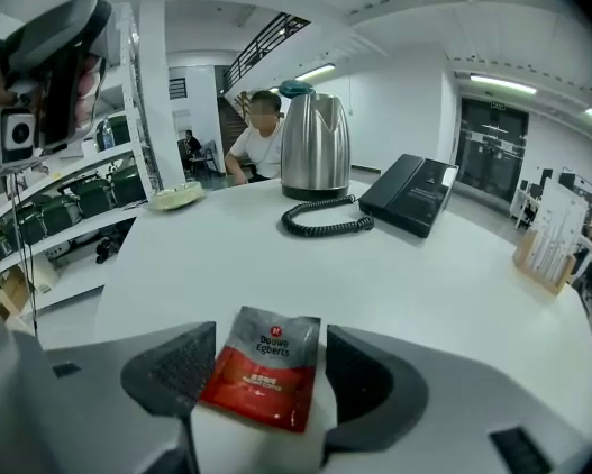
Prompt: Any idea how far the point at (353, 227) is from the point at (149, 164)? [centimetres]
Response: 172.5 cm

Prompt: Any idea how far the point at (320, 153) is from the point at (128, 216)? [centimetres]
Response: 124.9 cm

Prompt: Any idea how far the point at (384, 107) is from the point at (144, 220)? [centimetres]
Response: 413.3 cm

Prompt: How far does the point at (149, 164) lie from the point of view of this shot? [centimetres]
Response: 110.5 cm

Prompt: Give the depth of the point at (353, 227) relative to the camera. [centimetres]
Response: 22.5 cm

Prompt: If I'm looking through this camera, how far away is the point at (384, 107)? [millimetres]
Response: 2779 mm

